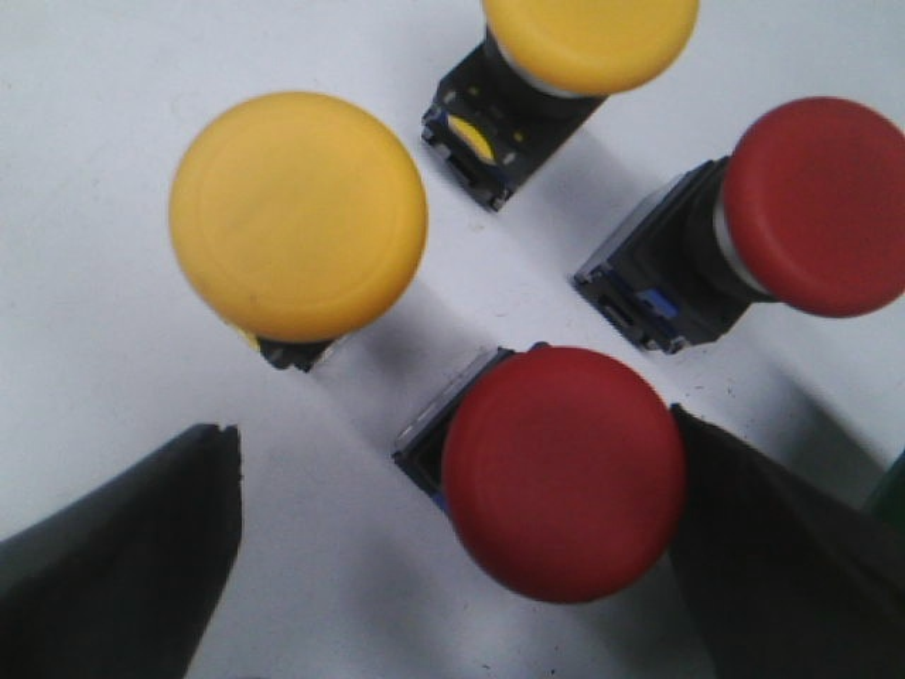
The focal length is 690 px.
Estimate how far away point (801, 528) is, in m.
0.079
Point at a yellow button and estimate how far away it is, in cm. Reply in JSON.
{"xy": [299, 215], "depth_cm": 10.2}
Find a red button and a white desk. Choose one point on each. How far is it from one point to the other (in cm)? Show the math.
Red button: pixel (564, 474), depth ≈ 10.4 cm
White desk: pixel (85, 170), depth ≈ 17.1 cm
Offset in the image plane ≈ 12.2 cm
Depth offset = 17.1 - 10.4 = 6.7 cm
Straight-line distance = sqrt(offset in the image plane^2 + depth offset^2) = sqrt(12.2^2 + 6.7^2) = 13.9 cm
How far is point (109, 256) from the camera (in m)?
0.170
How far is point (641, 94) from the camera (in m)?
0.199
